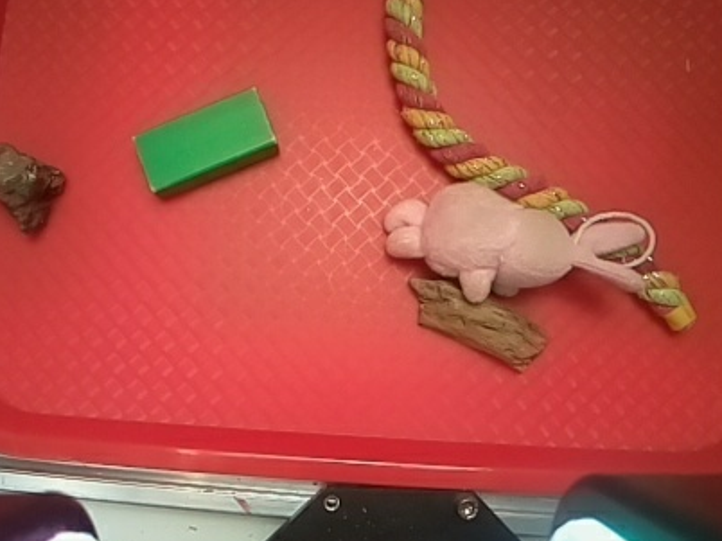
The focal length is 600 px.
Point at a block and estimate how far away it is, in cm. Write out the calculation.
Location: (223, 137)
Endpoints: (144, 168), (268, 119)
Apparent size = √((268 - 144)² + (168 - 119)²) = 133 px
True size ≈ 6.5 cm
Depth = focal length × true size / apparent size = 600 × 6.5 / 133 = 29.3 cm
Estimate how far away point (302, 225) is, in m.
0.29
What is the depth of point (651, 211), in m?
0.29
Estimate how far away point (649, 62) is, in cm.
29.4
